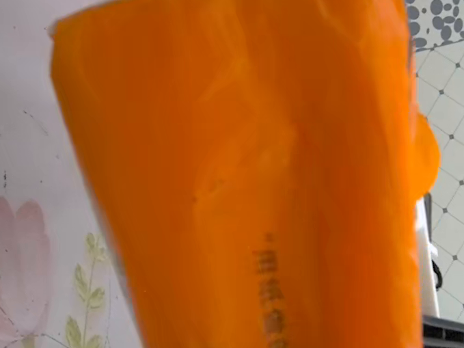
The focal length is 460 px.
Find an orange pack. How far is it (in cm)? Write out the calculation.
Pixel: (235, 85)
Opposite edges: (136, 318), (416, 253)
Size in the image = sqrt((416 - 136)^2 + (318 - 253)^2) = 287 px
True size ≈ 4.3 cm
Distance from the camera = focal length * true size / size in the image = 460 * 4.3 / 287 = 6.9 cm
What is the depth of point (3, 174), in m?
0.35
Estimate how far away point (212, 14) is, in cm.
6.3
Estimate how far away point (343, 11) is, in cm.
6.3
